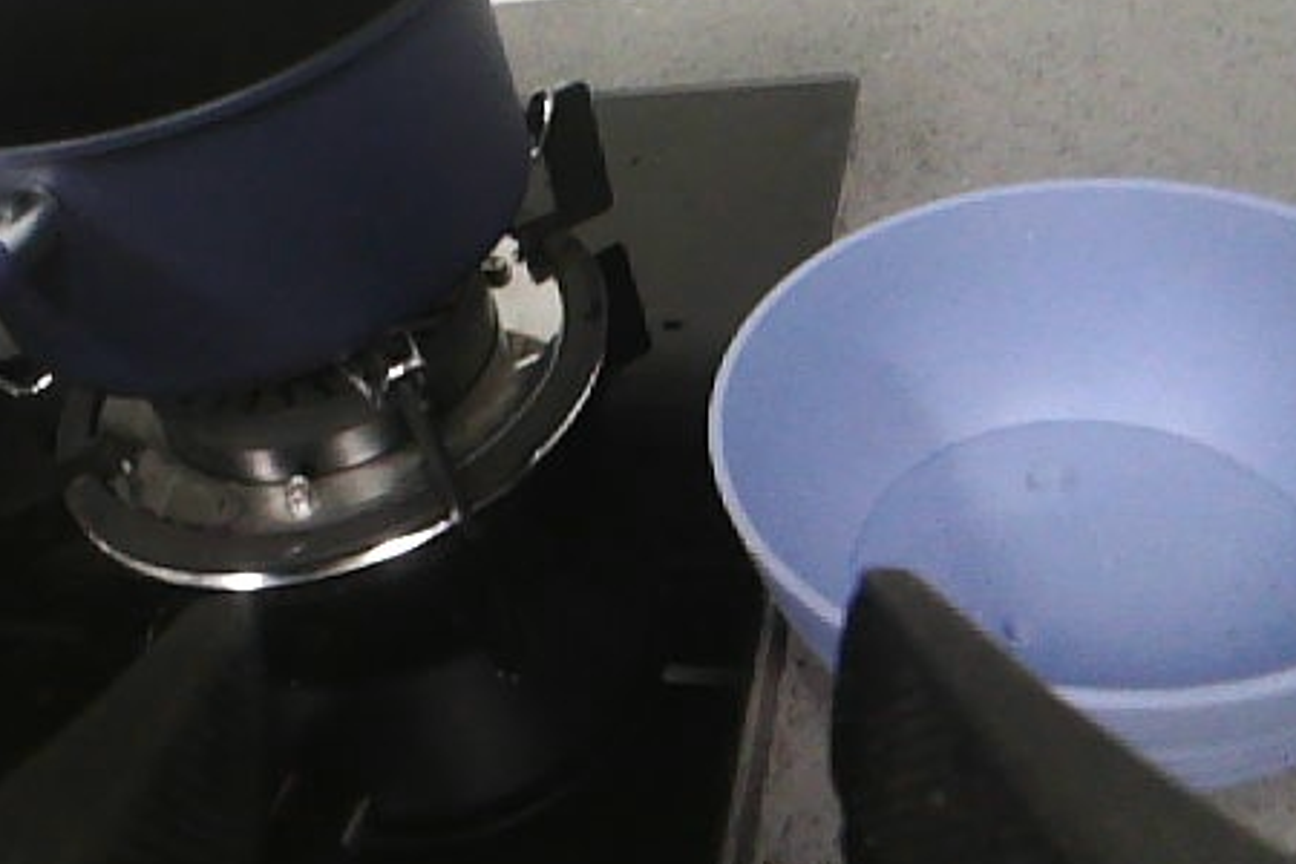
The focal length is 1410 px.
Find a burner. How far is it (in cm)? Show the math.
Position in the image: (318, 476)
Edge pixels: (96, 542), (605, 335)
Span in pixels = √((605 − 96)² + (542 − 335)²) = 549 px
True span ≈ 16.2 cm
Depth = focal length × true span / span in pixels = 1410 × 16.2 / 549 = 41.6 cm
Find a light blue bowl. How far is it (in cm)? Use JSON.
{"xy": [1150, 416], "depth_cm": 34.4}
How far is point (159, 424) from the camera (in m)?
0.427
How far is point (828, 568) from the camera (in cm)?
32.1
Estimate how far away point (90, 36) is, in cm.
43.6
